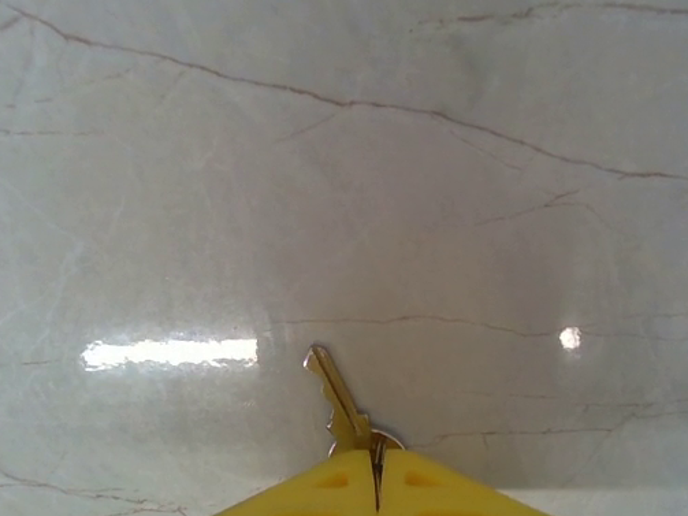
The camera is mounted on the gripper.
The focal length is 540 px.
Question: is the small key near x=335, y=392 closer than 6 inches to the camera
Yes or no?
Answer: yes

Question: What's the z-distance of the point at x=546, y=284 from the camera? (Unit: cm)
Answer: 7.9 centimetres

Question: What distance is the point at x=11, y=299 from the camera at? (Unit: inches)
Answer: 3.5 inches

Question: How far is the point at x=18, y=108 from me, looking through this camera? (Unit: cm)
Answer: 7.9 centimetres

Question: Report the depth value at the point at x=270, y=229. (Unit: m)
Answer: 0.081 metres

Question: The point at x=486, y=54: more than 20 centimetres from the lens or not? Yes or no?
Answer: no

